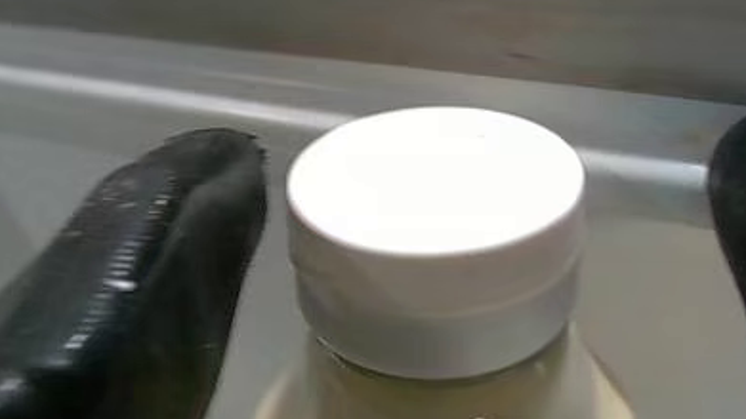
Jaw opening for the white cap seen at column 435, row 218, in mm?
32 millimetres
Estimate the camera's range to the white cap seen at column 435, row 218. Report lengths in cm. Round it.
8 centimetres
